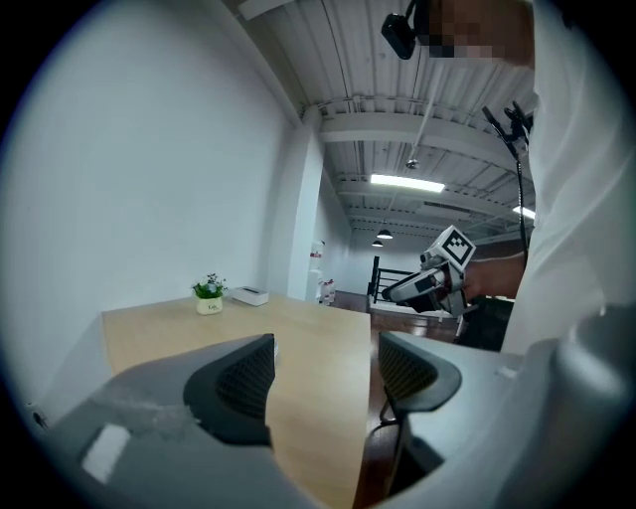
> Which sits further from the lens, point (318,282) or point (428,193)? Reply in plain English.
I think point (428,193).
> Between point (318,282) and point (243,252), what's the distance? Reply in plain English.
I'd say 4.1 ft.
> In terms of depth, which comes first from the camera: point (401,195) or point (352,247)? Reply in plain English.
That would be point (401,195).
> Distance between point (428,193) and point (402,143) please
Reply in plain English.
4.9 ft
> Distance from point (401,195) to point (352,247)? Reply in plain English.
Best guess: 7.1 ft.
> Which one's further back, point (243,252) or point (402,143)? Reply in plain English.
Probably point (402,143).
